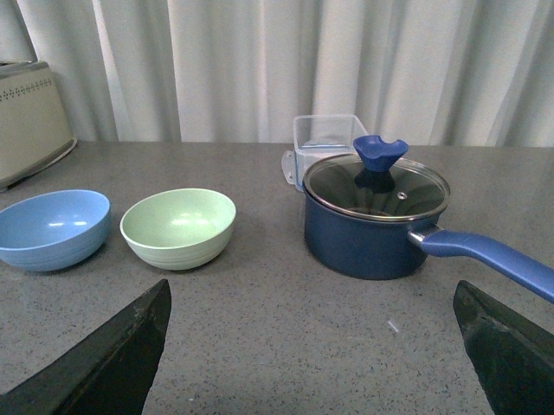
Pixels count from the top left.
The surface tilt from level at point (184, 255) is 75°.
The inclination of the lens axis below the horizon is 30°.
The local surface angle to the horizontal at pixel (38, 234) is 37°.
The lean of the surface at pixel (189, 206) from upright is 26°.
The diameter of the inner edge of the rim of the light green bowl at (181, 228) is 5.1 inches.
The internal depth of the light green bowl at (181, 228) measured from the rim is 2.1 inches.
